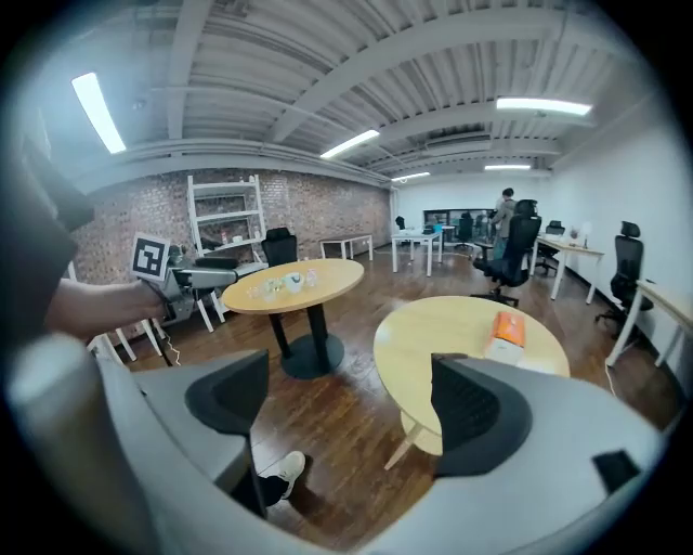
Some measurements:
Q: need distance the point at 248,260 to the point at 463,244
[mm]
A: 6202 millimeters.
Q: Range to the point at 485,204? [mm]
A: 4038 millimeters.
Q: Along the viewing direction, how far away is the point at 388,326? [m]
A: 0.524 meters.
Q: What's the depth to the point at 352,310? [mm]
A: 2038 millimeters.
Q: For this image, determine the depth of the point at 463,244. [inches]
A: 190.6 inches.
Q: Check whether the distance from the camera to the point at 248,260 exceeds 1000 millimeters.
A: Yes.
